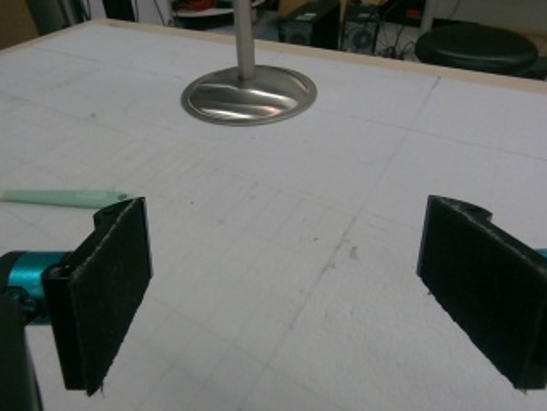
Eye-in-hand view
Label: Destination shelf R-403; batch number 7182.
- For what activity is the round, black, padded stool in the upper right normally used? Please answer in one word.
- Sitting
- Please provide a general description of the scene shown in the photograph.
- The photograph shows a marked tabletop viewed between two dark gripper fingers. A metal pole on a round, shiny base stands near the far edge, and a slender object lies at the left. Beyond the table, a stool and various pieces of equipment are visible.
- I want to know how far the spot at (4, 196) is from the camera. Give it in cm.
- It's 27.6 cm away.
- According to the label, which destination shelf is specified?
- The specified destination shelf is R-403.
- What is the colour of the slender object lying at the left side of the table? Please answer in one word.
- Green
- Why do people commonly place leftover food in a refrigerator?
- People refrigerate leftover food because the cold slows spoilage.
